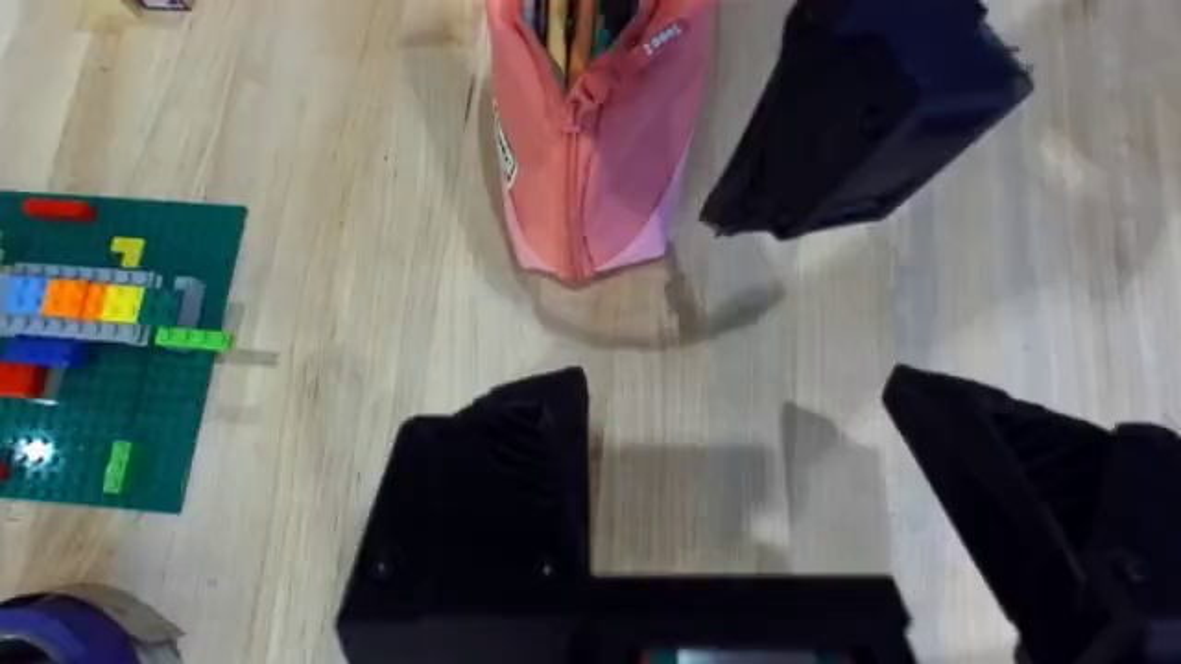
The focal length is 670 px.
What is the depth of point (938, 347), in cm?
33.1
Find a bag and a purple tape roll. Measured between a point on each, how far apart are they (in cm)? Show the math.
Bag: pixel (593, 139), depth ≈ 26.7 cm
Purple tape roll: pixel (56, 624), depth ≈ 26.9 cm
Gap in the image plane ≈ 29.0 cm
Depth gap = 26.9 - 26.7 = 0.2 cm
Straight-line distance = sqrt(gap in the image plane^2 + depth gap^2) = sqrt(29.0^2 + 0.2^2) = 29.0 cm
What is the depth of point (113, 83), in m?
0.39
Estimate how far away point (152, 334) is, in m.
0.29
